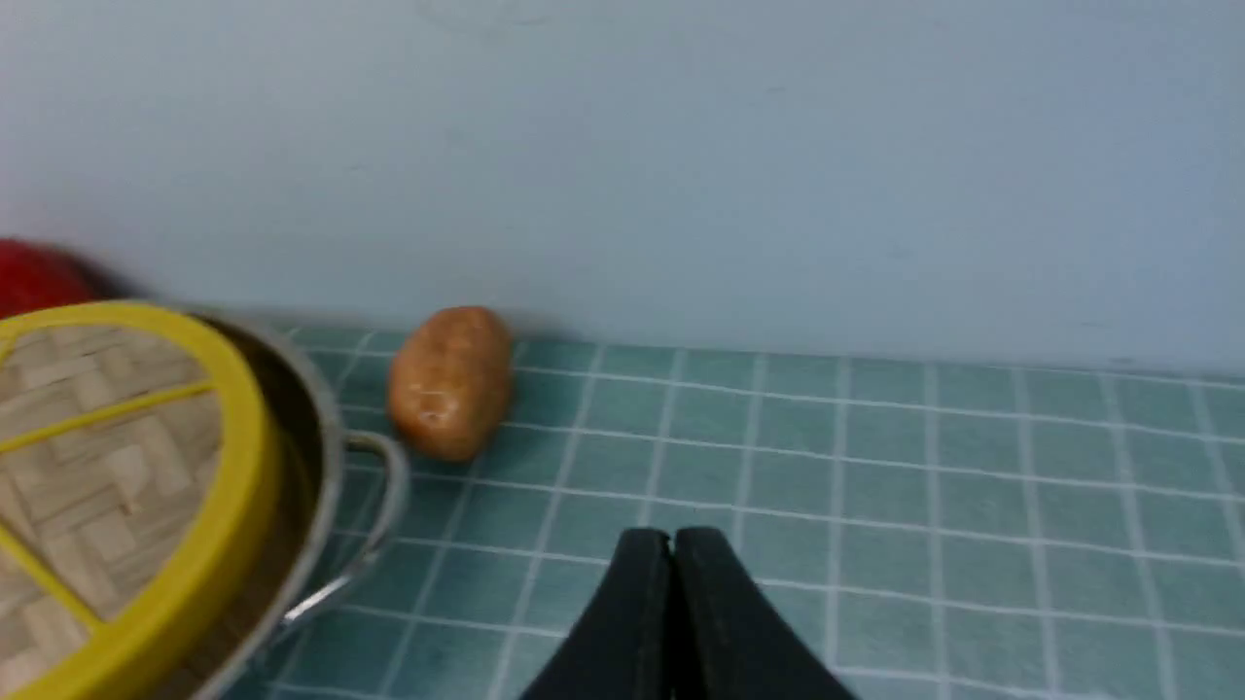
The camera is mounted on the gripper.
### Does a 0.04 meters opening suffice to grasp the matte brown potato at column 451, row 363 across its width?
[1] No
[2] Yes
[1]

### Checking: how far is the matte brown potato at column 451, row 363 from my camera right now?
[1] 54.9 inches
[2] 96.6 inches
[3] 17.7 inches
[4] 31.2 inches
[3]

